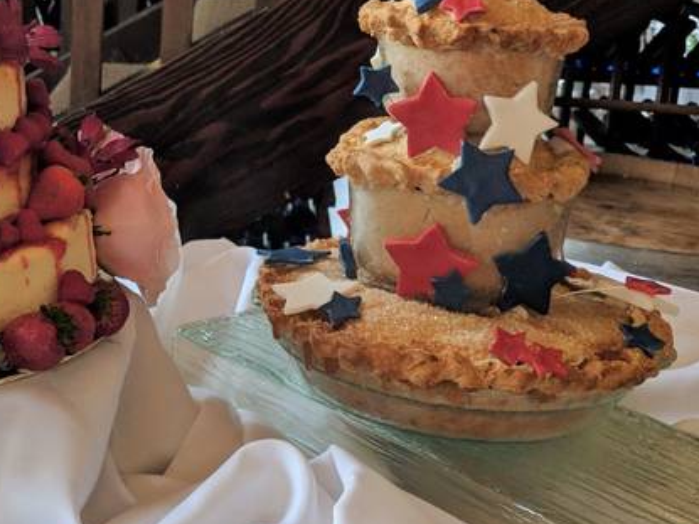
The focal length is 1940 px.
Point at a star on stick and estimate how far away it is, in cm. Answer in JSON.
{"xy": [426, 262], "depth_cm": 117.2}
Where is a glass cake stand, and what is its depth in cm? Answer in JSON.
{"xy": [516, 487], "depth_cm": 111.2}
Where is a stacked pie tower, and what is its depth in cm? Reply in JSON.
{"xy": [465, 218], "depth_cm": 117.9}
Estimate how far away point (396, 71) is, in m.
1.217
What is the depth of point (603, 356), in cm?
112.8
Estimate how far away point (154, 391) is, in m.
1.192
